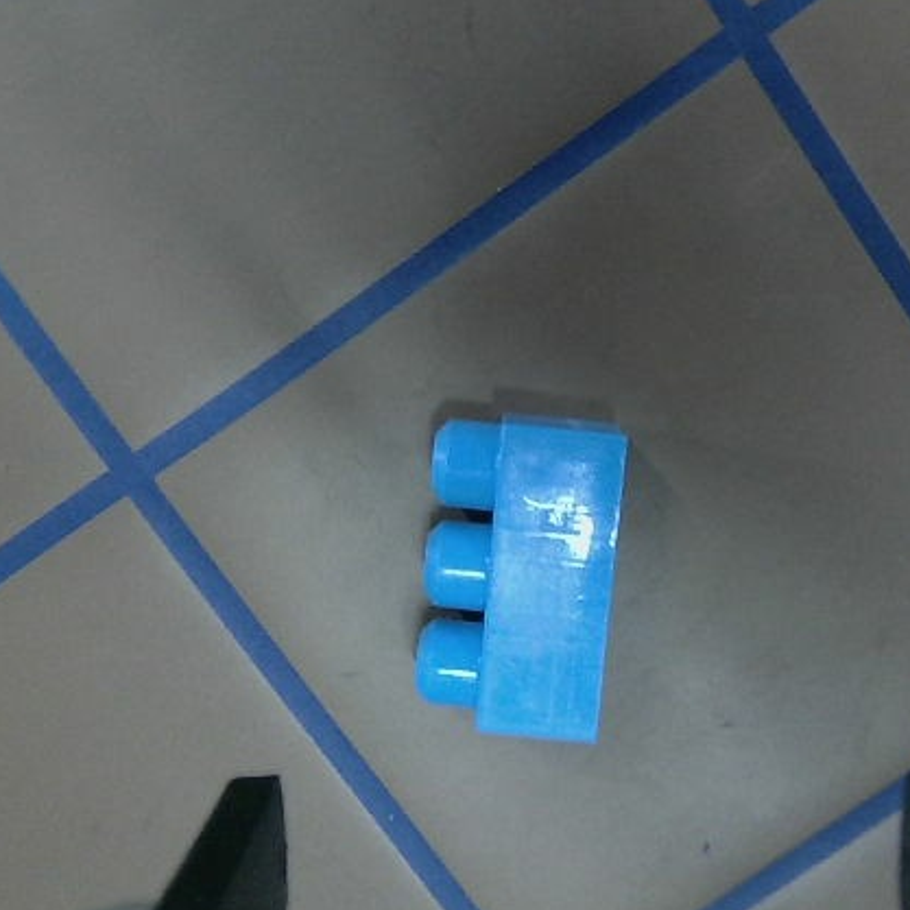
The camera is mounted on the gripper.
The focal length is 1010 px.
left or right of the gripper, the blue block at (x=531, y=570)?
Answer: Left
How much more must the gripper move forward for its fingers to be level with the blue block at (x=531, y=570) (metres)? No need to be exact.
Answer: 0.14 metres
